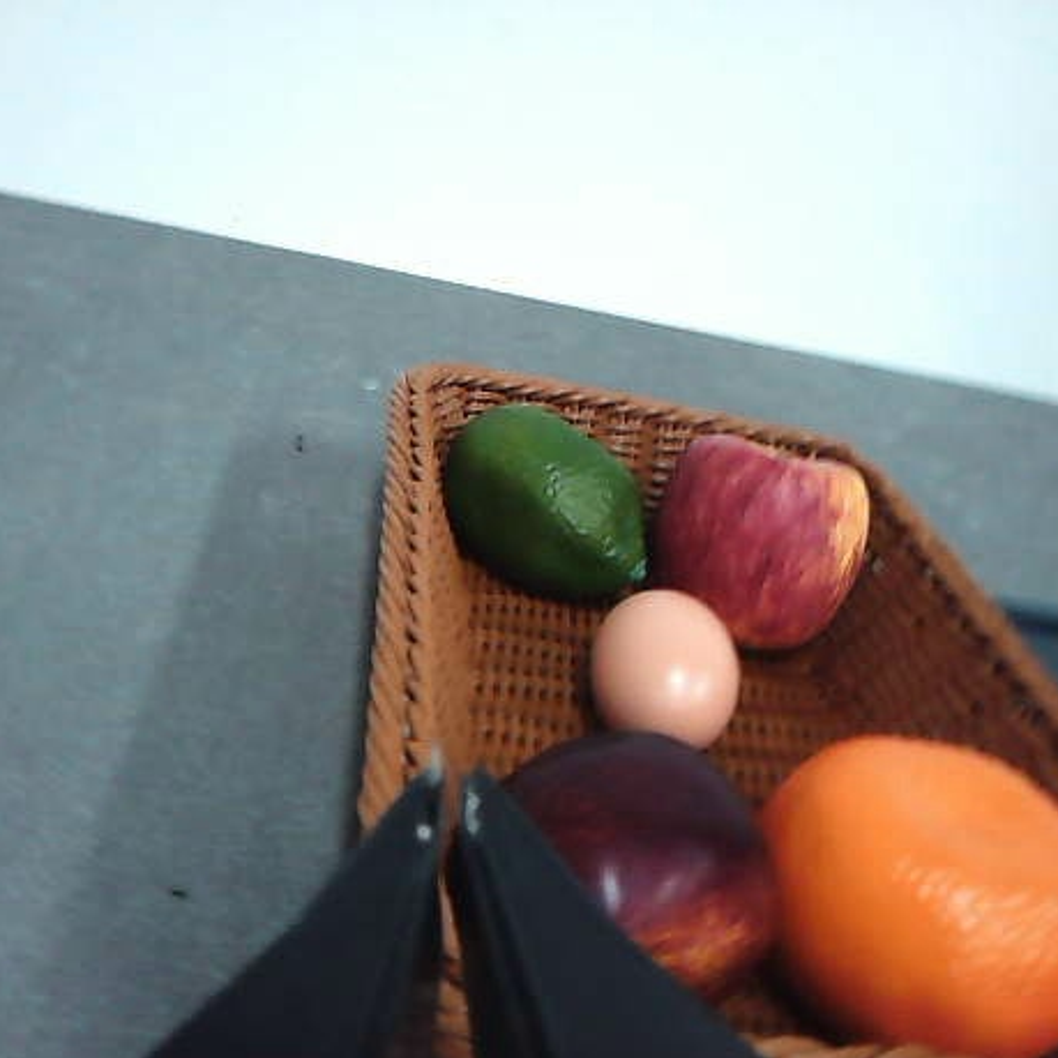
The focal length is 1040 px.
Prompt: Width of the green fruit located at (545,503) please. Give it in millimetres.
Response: 83

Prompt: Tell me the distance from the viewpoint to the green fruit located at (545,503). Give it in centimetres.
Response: 35

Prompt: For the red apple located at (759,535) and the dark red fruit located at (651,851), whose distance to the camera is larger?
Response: red apple

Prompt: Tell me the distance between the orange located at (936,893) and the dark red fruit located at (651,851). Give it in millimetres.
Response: 62

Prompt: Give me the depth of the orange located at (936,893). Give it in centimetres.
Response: 22

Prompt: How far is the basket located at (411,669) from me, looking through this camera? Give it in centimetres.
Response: 24

